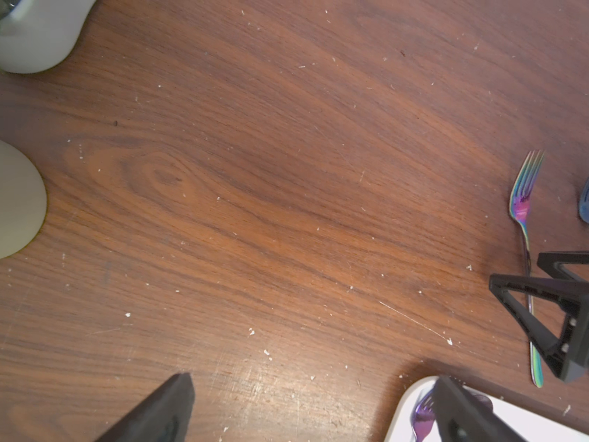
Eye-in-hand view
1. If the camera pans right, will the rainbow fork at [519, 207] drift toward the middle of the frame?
yes
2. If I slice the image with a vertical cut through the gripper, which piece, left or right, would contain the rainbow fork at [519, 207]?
right
